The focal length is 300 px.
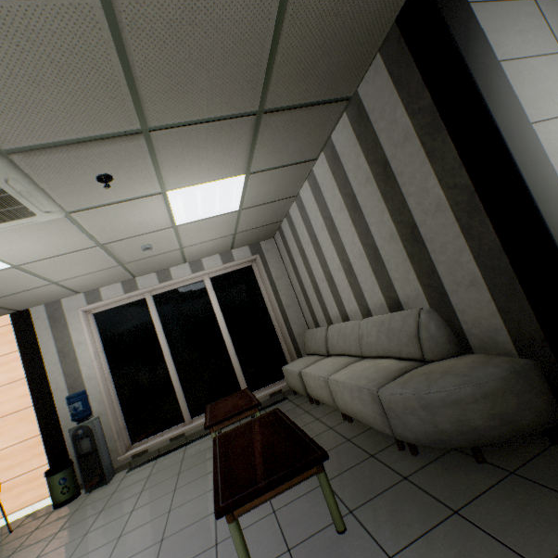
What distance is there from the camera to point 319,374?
4102 mm

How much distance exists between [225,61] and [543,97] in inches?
87.2

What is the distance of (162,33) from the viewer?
70.2 inches

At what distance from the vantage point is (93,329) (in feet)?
18.8

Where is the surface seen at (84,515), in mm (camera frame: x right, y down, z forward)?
(-2542, 3107, 3860)

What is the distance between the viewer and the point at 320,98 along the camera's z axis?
2823 mm

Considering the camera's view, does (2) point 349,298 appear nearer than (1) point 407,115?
No

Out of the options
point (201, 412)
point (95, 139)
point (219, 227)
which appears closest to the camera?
point (95, 139)

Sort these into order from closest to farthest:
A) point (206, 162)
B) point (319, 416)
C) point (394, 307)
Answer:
point (206, 162), point (394, 307), point (319, 416)

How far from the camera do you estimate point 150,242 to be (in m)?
4.57

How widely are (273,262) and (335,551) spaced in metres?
5.28

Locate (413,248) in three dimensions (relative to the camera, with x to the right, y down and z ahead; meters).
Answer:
(1.30, -0.29, 2.84)

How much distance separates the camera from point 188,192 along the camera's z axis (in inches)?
141

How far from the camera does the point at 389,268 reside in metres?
3.27

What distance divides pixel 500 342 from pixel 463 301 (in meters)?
0.40

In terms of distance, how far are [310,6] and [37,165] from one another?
7.63 feet

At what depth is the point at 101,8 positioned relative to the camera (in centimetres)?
156

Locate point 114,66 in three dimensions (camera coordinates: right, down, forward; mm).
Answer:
(-1011, -1310, 1864)

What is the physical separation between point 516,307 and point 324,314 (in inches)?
135

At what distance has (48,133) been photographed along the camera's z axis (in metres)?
2.14

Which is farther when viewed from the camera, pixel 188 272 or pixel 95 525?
pixel 188 272

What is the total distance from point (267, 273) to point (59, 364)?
4.23 m
